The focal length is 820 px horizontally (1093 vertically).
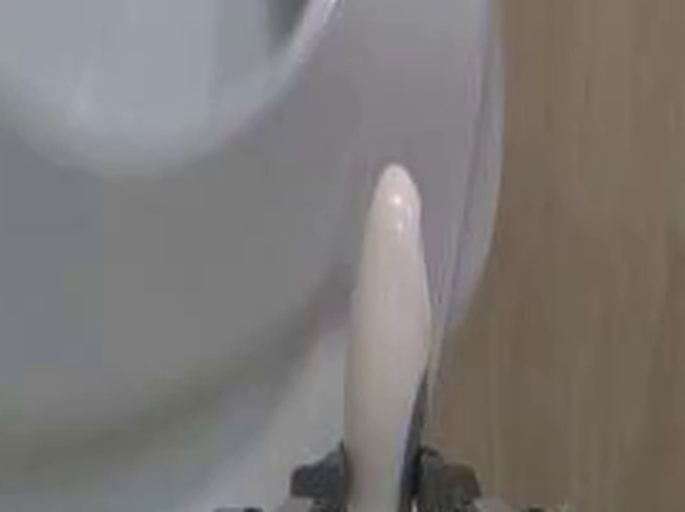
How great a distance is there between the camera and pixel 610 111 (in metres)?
0.666

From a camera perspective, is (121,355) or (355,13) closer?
(121,355)

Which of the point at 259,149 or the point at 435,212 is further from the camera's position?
the point at 435,212

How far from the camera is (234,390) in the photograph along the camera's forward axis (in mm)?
298

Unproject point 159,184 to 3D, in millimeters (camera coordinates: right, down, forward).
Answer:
(-56, -17, 252)

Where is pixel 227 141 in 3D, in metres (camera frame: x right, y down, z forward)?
(-0.038, -0.028, 0.269)

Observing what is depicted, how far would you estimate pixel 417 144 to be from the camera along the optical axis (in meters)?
0.333

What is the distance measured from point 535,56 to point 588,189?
104 mm

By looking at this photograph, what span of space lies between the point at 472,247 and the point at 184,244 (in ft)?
0.495

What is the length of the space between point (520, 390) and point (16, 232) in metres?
0.560

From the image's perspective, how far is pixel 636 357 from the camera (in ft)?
2.122

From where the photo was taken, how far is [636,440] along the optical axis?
0.645 meters

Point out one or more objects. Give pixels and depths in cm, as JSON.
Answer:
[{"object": "toilet brush", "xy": [390, 337], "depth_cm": 18.8}]

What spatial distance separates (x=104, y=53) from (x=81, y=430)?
0.111 meters

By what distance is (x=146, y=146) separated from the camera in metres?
0.250

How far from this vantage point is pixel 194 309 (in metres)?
0.270

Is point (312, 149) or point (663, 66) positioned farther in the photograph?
point (663, 66)

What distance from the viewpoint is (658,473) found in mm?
632
